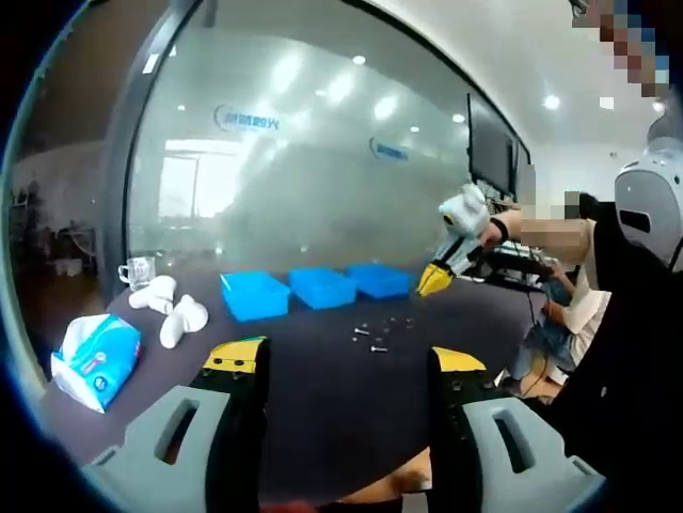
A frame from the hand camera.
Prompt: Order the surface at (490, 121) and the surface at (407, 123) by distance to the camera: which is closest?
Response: The surface at (490, 121).

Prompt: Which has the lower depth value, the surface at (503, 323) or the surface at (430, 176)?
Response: The surface at (503, 323).

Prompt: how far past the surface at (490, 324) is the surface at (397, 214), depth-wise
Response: 665 mm.

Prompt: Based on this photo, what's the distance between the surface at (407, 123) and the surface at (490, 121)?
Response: 437 mm.

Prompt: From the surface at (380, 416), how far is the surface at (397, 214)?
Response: 954 mm.

